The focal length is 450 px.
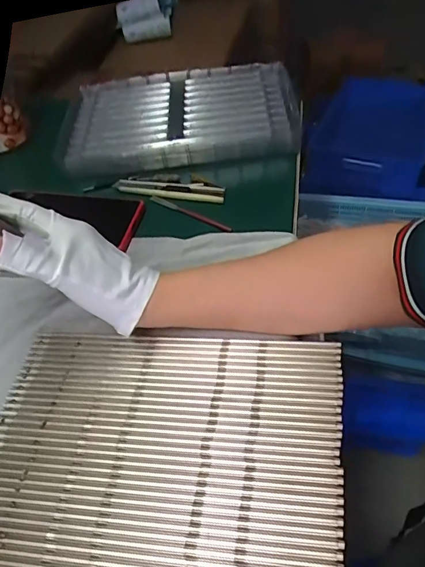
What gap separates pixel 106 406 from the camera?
343 mm

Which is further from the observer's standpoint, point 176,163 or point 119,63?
point 119,63

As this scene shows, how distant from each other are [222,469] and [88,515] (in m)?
0.091

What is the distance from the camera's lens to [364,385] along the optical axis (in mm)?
830

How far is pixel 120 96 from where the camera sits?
1.950ft

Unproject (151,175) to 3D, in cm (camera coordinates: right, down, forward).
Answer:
(-6.9, -12.1, 51.0)

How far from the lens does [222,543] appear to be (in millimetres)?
277

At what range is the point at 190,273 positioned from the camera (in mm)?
358

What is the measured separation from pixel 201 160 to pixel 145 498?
346mm

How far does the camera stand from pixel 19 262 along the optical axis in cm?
29.3

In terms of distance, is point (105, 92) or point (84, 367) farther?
point (105, 92)

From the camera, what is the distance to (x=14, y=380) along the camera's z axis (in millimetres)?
367

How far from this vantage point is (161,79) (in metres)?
0.586

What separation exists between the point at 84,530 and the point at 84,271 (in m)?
0.169

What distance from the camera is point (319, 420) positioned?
1.045 ft

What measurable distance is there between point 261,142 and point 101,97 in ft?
0.774

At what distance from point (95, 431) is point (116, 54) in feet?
3.002

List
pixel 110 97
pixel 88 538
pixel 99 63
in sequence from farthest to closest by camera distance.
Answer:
pixel 99 63 → pixel 110 97 → pixel 88 538

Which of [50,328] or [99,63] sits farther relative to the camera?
[99,63]

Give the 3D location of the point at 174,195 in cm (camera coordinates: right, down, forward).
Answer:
(-4.1, -9.5, 48.9)

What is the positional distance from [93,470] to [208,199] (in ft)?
0.932

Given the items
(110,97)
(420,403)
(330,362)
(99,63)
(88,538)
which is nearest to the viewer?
(88,538)

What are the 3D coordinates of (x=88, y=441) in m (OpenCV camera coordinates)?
(-0.089, 0.113, 0.327)
